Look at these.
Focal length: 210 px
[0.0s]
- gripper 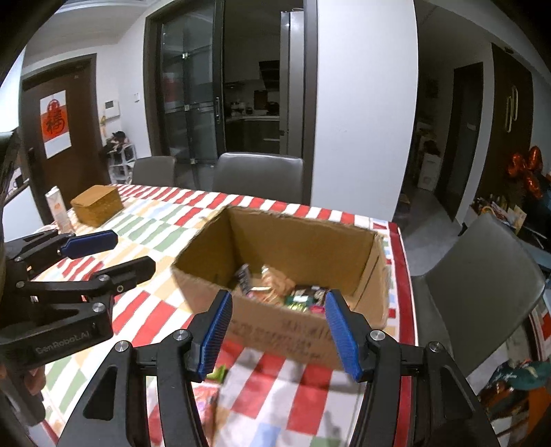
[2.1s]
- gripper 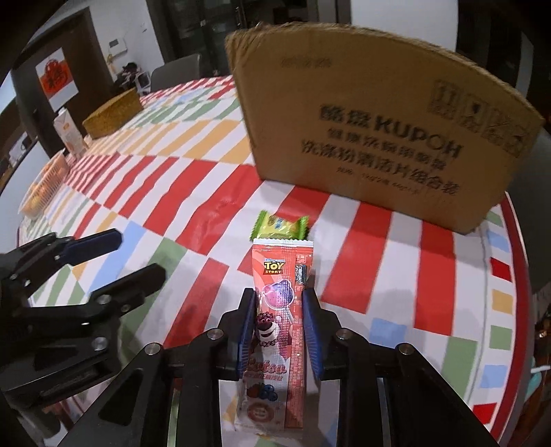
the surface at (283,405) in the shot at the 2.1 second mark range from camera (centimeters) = 8.5
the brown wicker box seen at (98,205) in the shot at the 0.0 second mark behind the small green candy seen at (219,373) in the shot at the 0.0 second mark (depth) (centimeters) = 30.1
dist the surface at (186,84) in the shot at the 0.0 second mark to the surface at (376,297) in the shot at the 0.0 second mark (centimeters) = 194.2
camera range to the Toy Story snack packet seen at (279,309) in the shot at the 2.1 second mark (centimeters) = 11.1
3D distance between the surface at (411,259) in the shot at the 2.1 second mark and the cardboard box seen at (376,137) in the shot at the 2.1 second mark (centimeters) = 10.1
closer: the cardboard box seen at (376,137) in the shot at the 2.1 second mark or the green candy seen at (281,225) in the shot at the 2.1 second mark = cardboard box
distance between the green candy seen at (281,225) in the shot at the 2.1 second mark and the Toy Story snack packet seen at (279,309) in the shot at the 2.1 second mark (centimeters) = 7.4
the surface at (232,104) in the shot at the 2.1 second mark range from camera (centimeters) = 35.8
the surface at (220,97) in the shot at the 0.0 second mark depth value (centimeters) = 129.9
